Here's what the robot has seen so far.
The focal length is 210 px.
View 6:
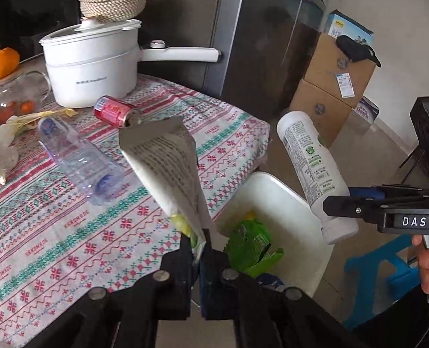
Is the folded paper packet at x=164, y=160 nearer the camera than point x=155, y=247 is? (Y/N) Y
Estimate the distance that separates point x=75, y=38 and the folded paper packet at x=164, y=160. 34.6cm
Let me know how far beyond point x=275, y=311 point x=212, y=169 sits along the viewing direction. 25.4cm
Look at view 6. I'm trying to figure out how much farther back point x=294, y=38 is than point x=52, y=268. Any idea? 52.9cm
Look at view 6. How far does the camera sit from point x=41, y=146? 27.7cm
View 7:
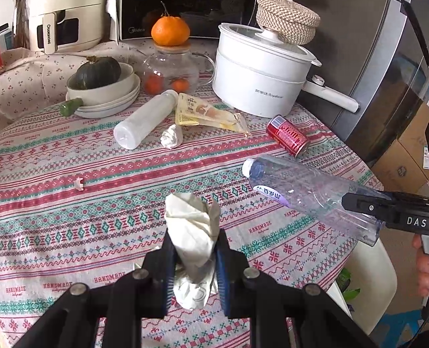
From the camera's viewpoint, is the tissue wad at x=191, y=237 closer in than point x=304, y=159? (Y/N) Y
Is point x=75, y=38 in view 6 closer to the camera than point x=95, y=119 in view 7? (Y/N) Y
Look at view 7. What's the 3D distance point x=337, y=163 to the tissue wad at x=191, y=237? 44.1cm
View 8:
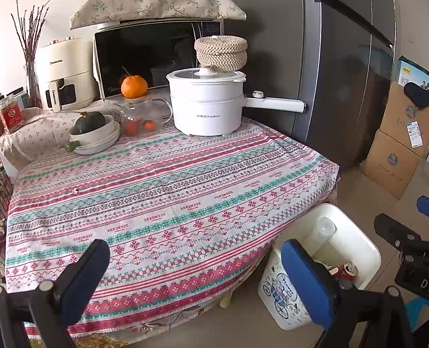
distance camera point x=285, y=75 64.6cm
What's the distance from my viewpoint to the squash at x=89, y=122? 50.0cm
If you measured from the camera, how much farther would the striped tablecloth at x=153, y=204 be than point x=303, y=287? 29.6cm
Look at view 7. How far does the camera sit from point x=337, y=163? 41.9cm
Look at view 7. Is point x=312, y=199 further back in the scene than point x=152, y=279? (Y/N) Y
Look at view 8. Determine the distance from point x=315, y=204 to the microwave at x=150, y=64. 64.3cm
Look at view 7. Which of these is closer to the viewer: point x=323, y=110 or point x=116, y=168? point x=116, y=168
